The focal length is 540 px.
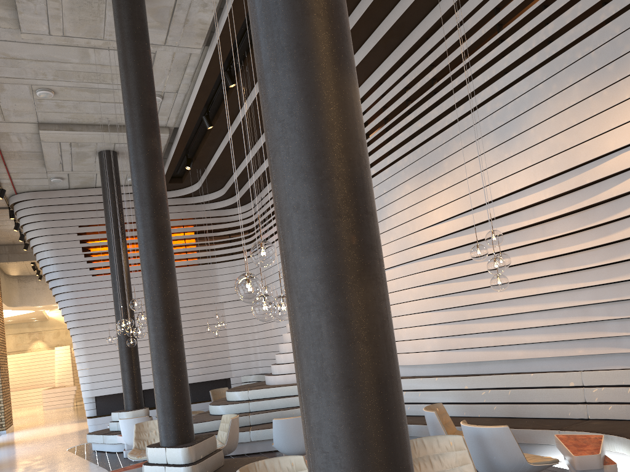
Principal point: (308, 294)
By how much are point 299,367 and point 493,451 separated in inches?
122

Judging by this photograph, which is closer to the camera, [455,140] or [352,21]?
[455,140]

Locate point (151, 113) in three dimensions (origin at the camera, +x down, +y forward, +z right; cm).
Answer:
(-205, 613, -178)

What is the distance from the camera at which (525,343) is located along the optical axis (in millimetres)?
6300

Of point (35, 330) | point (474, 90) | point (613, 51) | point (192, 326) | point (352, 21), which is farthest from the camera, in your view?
point (35, 330)

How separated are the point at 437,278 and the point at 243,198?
792cm

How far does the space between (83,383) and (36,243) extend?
3.70m

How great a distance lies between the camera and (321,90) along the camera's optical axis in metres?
1.88

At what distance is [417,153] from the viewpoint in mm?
7099

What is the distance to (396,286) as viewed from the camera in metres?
7.85

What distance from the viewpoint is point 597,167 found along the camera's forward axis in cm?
477

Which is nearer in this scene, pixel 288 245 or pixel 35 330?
pixel 288 245

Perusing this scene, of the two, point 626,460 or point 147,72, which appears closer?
point 626,460

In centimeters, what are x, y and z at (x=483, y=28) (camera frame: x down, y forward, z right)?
(-290, 590, 191)

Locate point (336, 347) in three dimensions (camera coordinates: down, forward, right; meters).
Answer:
(0.18, 1.80, 0.09)

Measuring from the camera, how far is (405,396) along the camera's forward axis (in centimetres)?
771

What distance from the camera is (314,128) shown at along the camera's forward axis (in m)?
1.86

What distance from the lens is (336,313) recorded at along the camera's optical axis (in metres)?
1.81

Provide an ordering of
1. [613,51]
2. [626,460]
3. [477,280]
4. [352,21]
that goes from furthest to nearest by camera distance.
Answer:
[352,21]
[477,280]
[626,460]
[613,51]

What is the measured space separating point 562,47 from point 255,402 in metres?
6.62

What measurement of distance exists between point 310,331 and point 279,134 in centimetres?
70

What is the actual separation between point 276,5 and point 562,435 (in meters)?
5.01

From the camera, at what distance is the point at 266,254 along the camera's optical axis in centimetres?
336
